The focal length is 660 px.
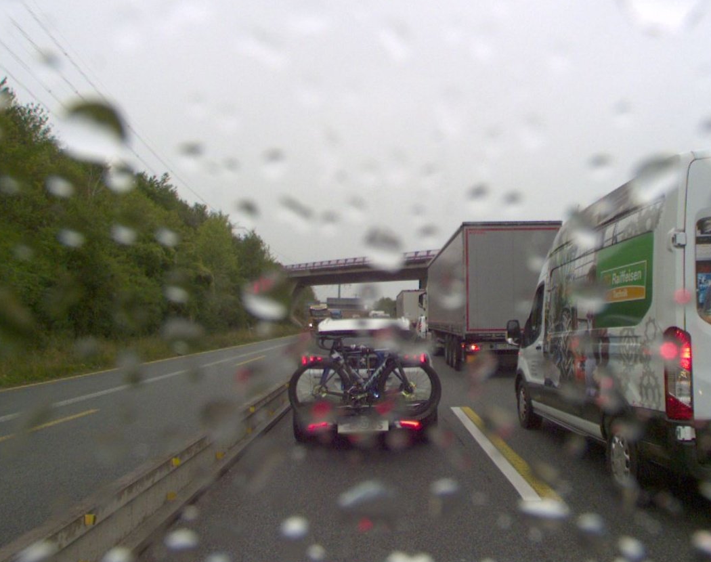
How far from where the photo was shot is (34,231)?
32.1m

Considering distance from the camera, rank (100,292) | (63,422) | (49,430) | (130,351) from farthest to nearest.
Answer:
(100,292), (130,351), (63,422), (49,430)

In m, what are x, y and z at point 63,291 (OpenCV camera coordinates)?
(-12.48, 0.51, 28.70)

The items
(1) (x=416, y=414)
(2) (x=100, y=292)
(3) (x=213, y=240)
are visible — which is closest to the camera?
(1) (x=416, y=414)

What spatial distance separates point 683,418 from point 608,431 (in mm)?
1395

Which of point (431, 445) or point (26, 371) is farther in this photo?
point (26, 371)

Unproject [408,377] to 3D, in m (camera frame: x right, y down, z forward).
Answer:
(0.64, 1.12, 7.55)

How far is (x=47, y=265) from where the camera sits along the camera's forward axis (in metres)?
26.9

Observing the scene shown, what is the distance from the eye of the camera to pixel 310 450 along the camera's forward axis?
273 inches

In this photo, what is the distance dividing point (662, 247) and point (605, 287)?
110 cm

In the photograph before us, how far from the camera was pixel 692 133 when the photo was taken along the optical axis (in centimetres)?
447

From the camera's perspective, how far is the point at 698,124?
445 centimetres

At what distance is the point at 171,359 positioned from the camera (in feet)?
90.3

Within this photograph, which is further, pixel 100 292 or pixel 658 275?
pixel 100 292

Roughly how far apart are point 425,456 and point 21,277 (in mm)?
19918

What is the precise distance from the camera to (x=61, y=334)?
25928 mm

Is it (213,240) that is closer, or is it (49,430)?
(49,430)

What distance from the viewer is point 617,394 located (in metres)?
5.30

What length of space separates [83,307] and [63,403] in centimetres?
1839

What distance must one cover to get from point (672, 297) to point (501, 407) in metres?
6.73

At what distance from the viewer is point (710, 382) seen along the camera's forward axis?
14.2 ft

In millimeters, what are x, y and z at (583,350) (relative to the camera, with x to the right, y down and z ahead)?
(2260, 686, 6368)

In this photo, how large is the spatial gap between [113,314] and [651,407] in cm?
3064
